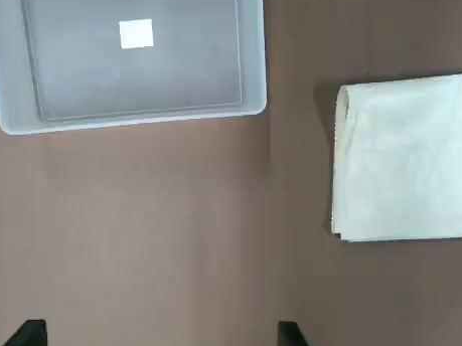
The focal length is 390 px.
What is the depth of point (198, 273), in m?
0.609
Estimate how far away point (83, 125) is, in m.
0.482
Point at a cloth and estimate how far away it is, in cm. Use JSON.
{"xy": [420, 144], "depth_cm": 55.2}
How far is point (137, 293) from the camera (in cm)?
61.6
